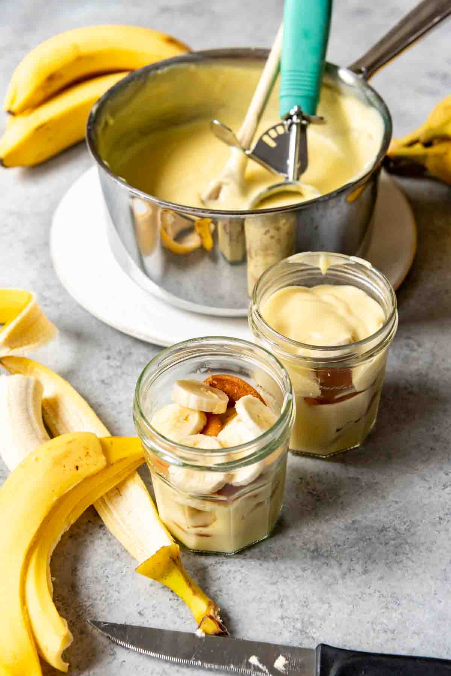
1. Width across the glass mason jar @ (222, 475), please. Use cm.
7.0
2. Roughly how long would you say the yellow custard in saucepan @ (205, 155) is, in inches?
6.9
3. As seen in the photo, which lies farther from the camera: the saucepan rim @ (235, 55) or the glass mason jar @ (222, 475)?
saucepan rim
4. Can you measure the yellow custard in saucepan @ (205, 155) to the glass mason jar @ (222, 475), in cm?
29.7
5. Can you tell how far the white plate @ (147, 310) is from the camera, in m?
0.737
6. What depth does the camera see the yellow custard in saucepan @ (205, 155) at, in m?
0.803
